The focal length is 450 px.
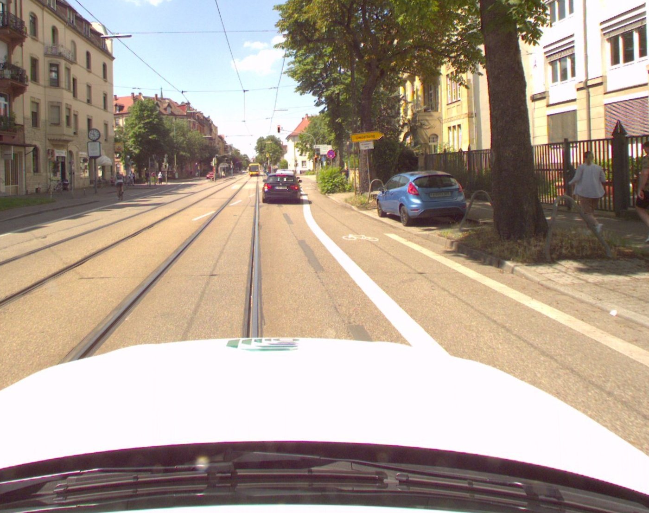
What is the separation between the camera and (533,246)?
314 inches

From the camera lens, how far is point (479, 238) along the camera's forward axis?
9.13 m

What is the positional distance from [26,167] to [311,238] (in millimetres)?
29777

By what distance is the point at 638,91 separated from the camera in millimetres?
18524

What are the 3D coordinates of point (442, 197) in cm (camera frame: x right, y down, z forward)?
(301, -159, 1240)

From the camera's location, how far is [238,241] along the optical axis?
9.59 meters

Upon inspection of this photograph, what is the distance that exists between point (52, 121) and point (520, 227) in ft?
119

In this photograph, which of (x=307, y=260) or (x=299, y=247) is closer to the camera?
(x=307, y=260)

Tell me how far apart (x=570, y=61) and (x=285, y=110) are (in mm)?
34521

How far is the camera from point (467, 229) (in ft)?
33.5

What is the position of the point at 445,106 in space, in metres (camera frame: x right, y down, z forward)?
(9.30, -11.63, 35.46)

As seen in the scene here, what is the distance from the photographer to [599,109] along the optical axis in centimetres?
2057

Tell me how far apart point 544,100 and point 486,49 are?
18042 millimetres

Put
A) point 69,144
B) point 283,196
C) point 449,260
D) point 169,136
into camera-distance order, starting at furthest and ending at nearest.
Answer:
point 169,136 > point 69,144 > point 283,196 > point 449,260

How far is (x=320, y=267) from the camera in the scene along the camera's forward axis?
7208 mm

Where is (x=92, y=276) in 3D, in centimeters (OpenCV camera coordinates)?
(-341, 31, 634)

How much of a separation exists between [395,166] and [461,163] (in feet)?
57.9

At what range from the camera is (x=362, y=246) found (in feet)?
30.9

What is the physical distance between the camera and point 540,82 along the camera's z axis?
942 inches

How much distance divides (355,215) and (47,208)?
14.8 m

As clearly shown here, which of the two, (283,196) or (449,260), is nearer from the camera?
(449,260)

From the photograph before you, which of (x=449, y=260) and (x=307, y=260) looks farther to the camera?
(x=449, y=260)

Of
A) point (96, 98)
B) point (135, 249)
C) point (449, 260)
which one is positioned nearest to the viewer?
point (449, 260)
